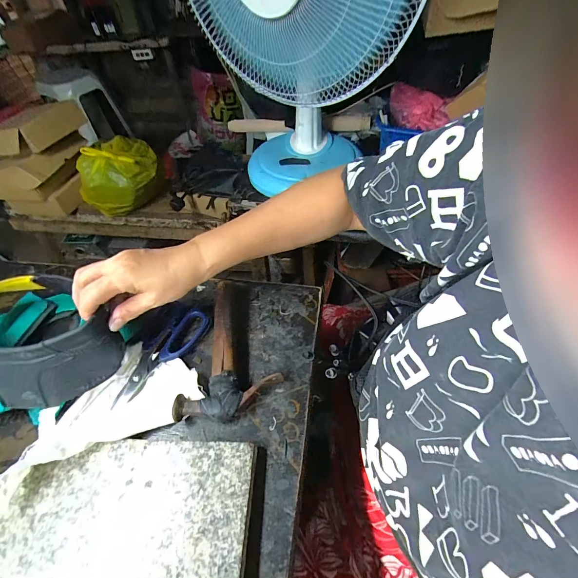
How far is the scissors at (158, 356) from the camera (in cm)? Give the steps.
Edge pixels: (113, 402), (211, 319)
Real span parallel to the image plane ≈ 16.3 cm
Span in pixels = √((211 - 113)² + (402 - 319)²) = 128 px
Focal length ≈ 310 px
Depth = focal length · real span / span in pixels = 310 · 16.3 / 128 = 39.5 cm
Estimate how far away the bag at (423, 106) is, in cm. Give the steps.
Edge pixels: (389, 106), (446, 106)
Real span parallel to the image plane ≈ 12.0 cm
Span in pixels = 446 - 389 = 57 px
Depth = focal length · real span / span in pixels = 310 · 12.0 / 57 = 65.3 cm
